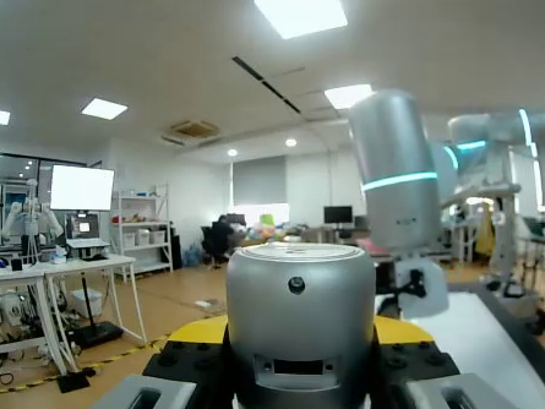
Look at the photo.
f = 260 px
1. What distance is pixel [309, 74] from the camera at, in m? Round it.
Approximately 2.71 m.
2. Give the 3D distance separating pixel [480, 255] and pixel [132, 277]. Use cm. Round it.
Approximately 527 cm.
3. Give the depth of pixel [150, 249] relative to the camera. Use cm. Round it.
Approximately 474 cm.
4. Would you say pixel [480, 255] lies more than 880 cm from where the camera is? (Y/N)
N.
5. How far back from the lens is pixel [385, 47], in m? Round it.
Approximately 2.05 m.
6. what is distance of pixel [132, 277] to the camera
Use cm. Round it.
Approximately 176 cm.
